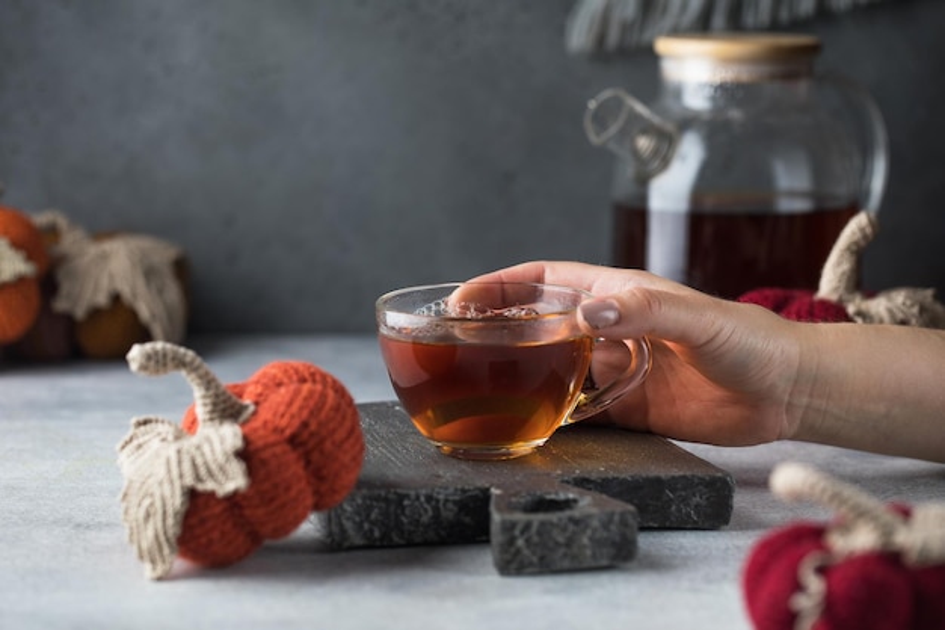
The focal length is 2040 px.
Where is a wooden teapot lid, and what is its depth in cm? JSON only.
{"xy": [738, 46], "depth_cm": 117.3}
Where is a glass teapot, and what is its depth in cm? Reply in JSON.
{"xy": [738, 163], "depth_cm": 119.3}
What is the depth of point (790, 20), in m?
1.309
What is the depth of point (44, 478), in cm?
95.0
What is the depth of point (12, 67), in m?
1.308
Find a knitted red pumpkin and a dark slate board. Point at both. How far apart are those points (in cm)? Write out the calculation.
Knitted red pumpkin: at (234, 460), depth ≈ 78.7 cm
Dark slate board: at (539, 478), depth ≈ 85.0 cm
Offset across the image ≈ 12.0 cm
Depth offset = 85.0 - 78.7 = 6.3 cm
Distance = √(offset across the image² + depth offset²) = √(12.0² + 6.3²) = 13.6 cm
